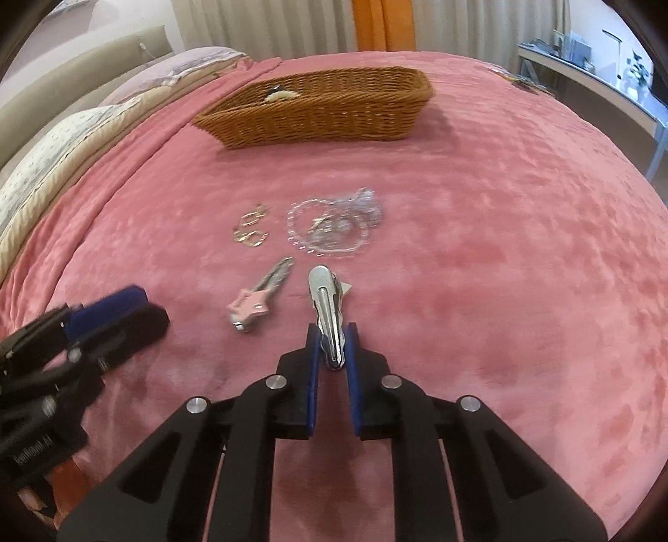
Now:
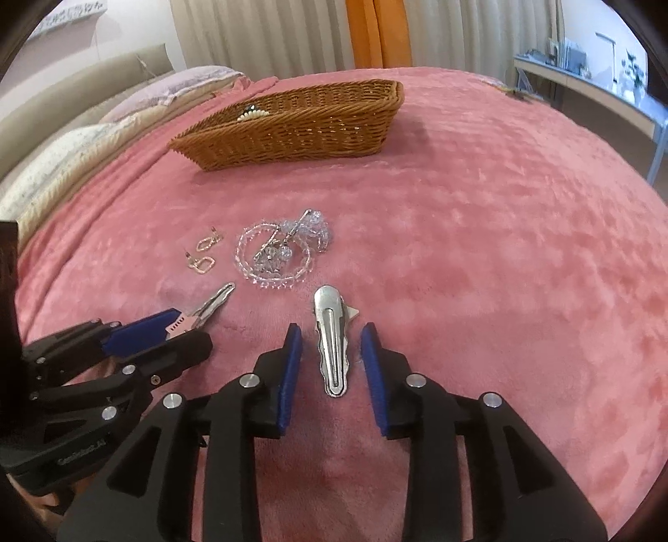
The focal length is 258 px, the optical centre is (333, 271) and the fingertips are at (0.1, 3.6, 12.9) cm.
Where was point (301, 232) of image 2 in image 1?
[354, 208]
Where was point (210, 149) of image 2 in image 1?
[238, 127]
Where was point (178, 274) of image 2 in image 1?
[225, 248]
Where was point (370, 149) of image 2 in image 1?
[401, 134]
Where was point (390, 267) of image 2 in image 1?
[438, 241]
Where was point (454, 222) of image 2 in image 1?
[484, 205]
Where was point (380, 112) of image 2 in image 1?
[415, 102]
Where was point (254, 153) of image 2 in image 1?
[284, 132]
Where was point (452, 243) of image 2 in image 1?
[486, 223]
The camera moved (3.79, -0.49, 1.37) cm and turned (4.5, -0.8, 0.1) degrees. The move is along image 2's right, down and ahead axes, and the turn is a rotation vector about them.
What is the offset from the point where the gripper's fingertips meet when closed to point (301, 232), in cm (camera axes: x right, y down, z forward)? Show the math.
Match in image 1: (354, 208)
Lens distortion: small
With the camera's turn undone = (354, 208) rotated by (-4.5, 0.8, -0.1) degrees = (357, 229)
Parallax in x = 357 − 301 = 56 px
Pixels from centre = 357 − 333 = 24 px
Depth = (focal length × move right − pixels from centre × move ahead) / parallax = (258 × 3.79 − 24 × 1.37) / 56 = (977.82 − 32.88) / 56 = 944.94 / 56 = 16.9 cm
Right of the camera = (x − centre x) × depth / focal length = (301 − 333) × 16.9 / 258 = -2.1 cm
Down from the camera = (y − centre y) × depth / focal length = (232 − 271) × 16.9 / 258 = -2.6 cm
From the fingertips = (right, down, depth) − fingertips = (-2.1, -2.6, 16.9) − (0.1, 3.6, 12.9) = (-2.2, -6.2, 4.0) cm
Would the fingertips close on that exact spot? no
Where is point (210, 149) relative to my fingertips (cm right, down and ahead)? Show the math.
Match in image 1: (238, 127)
Lens distortion: too large to triangulate
Estimated depth ≈ 25.1 cm
Right of the camera ≈ -14.3 cm
Down from the camera ≈ -14.2 cm
From the fingertips = (right, down, depth) − fingertips = (-14.3, -14.2, 25.1) − (0.1, 3.6, 12.9) = (-14.4, -17.8, 12.2) cm
Would the fingertips close on that exact spot? no
